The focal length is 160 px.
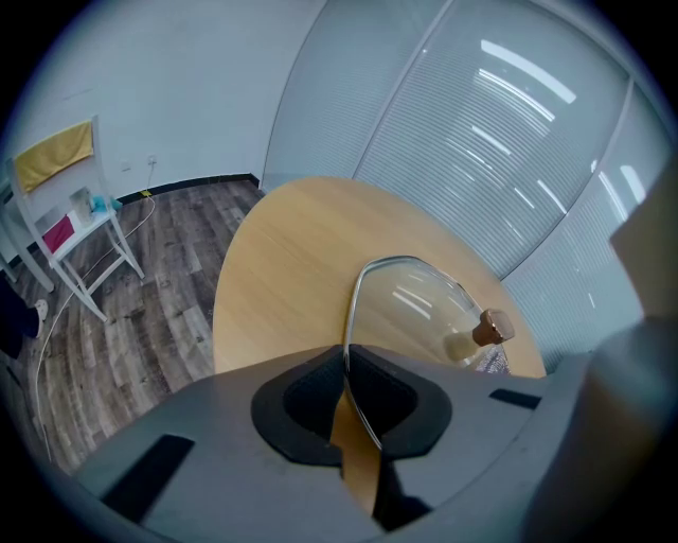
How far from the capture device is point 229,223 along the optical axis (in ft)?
3.59

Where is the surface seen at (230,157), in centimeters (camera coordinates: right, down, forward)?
(-113.8, -113.9, 123.8)

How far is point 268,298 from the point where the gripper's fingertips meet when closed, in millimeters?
74

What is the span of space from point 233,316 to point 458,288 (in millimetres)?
336

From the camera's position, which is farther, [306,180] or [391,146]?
[391,146]

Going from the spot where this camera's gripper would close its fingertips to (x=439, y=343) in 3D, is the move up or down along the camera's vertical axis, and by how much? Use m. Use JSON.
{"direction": "down", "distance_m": 0.031}

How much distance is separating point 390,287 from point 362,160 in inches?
37.94

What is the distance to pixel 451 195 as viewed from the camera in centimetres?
66.3

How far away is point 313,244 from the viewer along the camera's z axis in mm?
188

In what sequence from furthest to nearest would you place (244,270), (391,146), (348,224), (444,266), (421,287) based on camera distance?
1. (391,146)
2. (444,266)
3. (348,224)
4. (421,287)
5. (244,270)

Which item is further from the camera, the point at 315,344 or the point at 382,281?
the point at 382,281

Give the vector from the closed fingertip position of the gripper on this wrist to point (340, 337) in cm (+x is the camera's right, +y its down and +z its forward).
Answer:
(-0.9, 0.2, 1.3)

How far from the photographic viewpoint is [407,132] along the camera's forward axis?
0.65 m

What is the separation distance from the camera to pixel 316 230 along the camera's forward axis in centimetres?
21.1

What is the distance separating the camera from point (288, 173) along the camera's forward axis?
125.5cm

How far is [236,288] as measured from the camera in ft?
0.37

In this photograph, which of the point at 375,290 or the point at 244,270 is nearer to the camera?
the point at 244,270

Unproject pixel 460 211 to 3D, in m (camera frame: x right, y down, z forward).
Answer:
(0.590, -0.287, 0.667)

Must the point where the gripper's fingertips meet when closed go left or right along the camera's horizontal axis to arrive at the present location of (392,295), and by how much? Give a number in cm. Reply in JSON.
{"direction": "right", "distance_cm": 5.1}

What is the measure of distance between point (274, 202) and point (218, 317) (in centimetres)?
18.5

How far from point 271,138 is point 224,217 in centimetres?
91.3

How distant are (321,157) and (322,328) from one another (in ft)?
4.06

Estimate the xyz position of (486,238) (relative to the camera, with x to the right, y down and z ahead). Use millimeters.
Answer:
(717, -153, 626)

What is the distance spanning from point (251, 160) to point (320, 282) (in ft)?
6.45

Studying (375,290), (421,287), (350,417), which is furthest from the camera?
(421,287)

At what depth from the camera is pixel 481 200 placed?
584mm

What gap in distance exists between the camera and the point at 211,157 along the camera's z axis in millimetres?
1115
